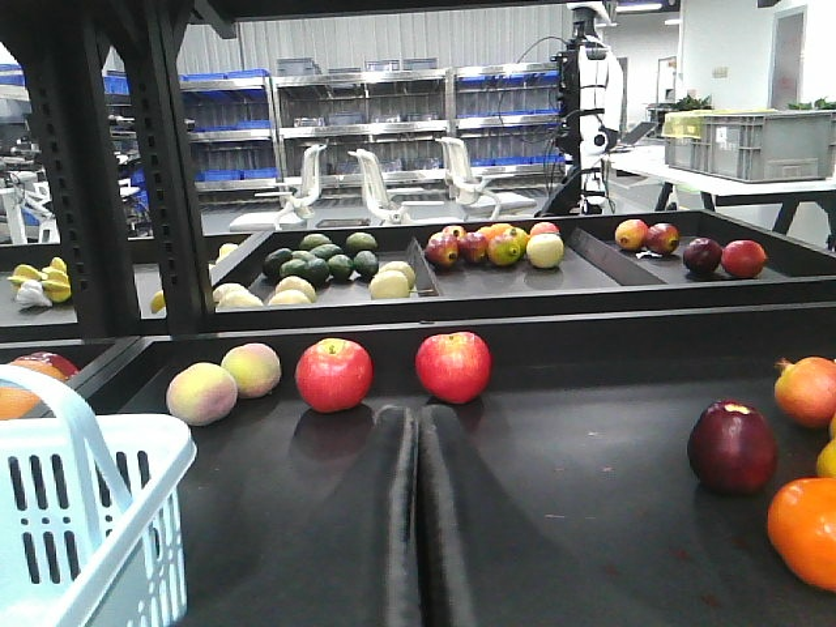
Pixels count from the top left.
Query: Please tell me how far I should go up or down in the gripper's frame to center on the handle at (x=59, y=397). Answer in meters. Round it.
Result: Down 0.10 meters.
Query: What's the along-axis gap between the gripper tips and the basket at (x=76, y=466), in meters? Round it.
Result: Around 0.17 meters.
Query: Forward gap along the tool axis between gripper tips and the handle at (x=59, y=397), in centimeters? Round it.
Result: Around 19 centimeters.
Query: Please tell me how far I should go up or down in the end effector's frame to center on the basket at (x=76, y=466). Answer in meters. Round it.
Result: Down 0.13 meters.
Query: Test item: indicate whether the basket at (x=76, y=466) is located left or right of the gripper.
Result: Left.
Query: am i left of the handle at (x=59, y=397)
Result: Nope.
